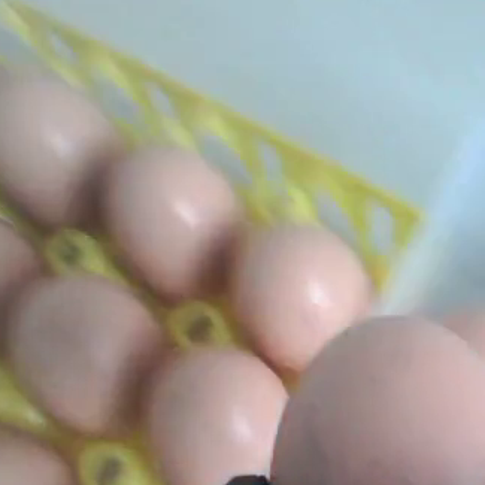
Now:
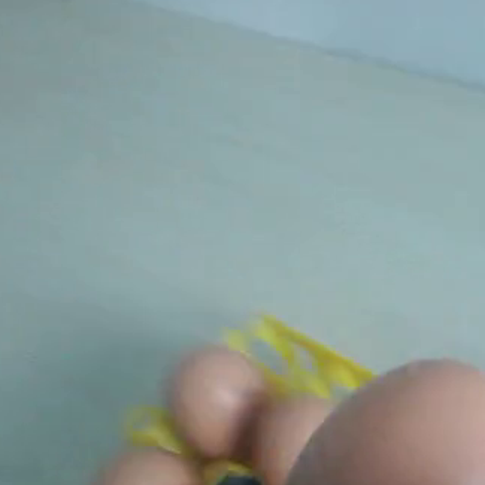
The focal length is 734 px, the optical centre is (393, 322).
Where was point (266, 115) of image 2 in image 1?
out of view
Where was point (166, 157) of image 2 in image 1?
out of view
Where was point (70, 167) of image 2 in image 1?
out of view
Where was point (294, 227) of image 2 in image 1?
out of view
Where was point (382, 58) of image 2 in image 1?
out of view
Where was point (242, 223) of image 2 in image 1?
out of view
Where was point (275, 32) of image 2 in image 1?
out of view
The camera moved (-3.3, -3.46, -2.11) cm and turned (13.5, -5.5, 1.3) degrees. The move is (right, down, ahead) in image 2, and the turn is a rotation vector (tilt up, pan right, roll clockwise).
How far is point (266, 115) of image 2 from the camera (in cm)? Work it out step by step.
Match in image 1: out of view, so can't triangulate
Depth ≈ 44.4 cm
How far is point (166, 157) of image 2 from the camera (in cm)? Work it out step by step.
Match in image 1: out of view, so can't triangulate
Depth ≈ 43.7 cm
